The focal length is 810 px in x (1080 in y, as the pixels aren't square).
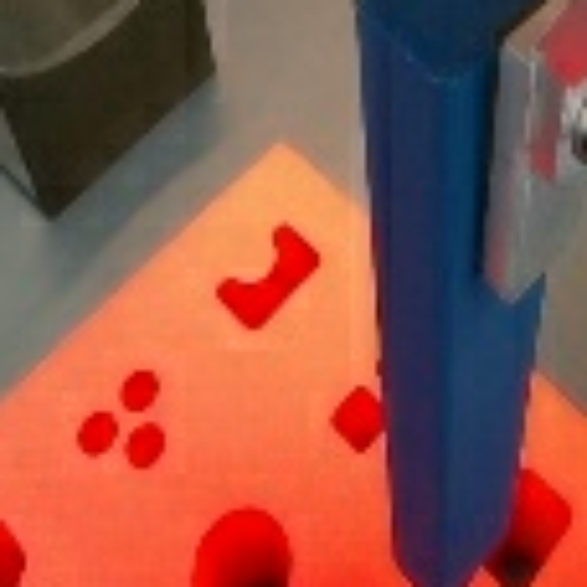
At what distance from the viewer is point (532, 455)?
296 mm

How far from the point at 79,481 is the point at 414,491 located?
16.8 centimetres

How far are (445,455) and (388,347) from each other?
2.2cm

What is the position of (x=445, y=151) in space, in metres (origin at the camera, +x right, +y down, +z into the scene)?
(0.023, -0.016, 0.120)

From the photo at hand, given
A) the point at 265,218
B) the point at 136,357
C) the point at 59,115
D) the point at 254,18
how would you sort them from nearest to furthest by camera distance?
1. the point at 136,357
2. the point at 265,218
3. the point at 59,115
4. the point at 254,18

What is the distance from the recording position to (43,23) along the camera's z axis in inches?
20.09

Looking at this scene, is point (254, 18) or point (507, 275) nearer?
point (507, 275)

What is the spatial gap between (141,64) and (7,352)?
5.32 inches

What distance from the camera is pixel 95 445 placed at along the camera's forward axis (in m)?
0.33

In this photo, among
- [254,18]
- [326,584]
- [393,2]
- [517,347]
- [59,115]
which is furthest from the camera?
[254,18]

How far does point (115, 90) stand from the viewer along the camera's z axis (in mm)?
454

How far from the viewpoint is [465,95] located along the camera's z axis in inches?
4.45

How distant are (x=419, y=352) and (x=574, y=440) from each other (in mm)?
168

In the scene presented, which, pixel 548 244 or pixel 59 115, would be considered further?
pixel 59 115

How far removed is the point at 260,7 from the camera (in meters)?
0.53

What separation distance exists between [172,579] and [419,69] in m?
0.21

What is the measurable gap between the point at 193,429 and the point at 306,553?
0.06m

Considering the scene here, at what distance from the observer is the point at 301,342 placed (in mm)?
335

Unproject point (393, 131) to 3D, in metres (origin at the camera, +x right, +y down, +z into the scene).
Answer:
(0.016, -0.019, 0.129)

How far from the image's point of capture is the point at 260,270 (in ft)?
1.17

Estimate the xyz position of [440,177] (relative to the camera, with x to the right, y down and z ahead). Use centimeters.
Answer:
(2.3, -1.3, 12.4)

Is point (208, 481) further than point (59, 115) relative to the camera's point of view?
No

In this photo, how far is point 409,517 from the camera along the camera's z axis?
7.85 inches
